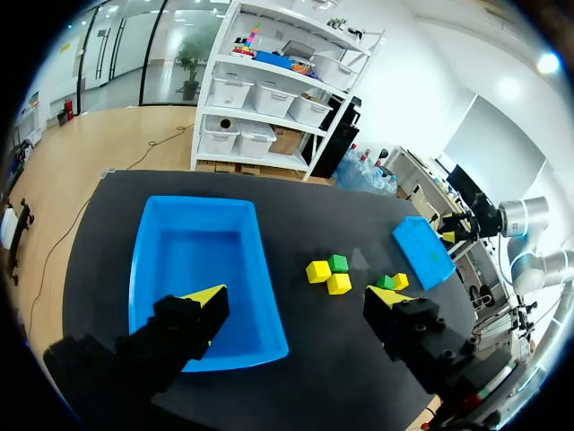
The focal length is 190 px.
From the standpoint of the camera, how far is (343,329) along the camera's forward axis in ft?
0.928

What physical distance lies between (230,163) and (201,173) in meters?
1.275

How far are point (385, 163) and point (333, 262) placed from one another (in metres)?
2.856

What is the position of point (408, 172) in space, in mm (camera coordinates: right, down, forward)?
(1822, -756, 2602)

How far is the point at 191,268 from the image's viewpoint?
0.250 metres

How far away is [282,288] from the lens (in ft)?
0.972

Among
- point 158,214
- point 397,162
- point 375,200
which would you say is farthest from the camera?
point 397,162

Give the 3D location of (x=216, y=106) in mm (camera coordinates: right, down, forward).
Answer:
(-567, -811, 1093)

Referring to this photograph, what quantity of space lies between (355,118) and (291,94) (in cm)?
78.4

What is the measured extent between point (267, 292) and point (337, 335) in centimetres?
16.1

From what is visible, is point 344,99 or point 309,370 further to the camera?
point 344,99

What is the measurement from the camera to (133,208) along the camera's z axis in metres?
0.258

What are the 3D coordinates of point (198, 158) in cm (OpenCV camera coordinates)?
(-77.9, -49.0, 131.9)

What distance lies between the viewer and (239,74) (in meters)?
1.267

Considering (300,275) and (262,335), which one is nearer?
(262,335)

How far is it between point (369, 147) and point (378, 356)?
2624 mm

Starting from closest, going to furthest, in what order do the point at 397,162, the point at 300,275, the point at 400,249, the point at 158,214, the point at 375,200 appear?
the point at 158,214 → the point at 300,275 → the point at 400,249 → the point at 375,200 → the point at 397,162

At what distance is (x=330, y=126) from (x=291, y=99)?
0.447 m

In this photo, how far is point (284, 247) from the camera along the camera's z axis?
35.5cm

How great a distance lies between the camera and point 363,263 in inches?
16.11

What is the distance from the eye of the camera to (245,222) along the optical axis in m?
0.303

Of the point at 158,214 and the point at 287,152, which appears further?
the point at 287,152

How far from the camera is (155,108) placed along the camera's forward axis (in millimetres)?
1733
